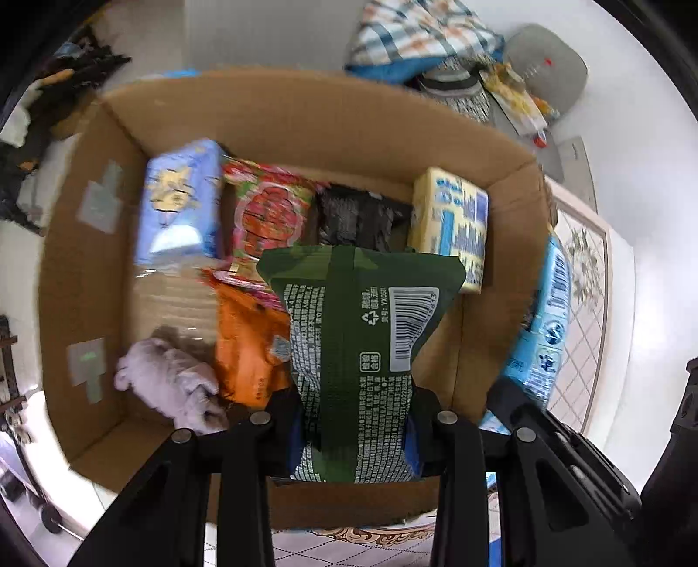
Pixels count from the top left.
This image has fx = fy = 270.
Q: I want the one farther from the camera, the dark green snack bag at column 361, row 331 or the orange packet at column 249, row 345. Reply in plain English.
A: The orange packet is the farther one.
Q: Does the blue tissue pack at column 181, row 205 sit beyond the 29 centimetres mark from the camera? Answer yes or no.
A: No
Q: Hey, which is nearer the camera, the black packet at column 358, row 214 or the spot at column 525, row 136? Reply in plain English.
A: The closer one is the black packet at column 358, row 214.
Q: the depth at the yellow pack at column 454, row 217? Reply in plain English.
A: Estimated at 19.5 centimetres.
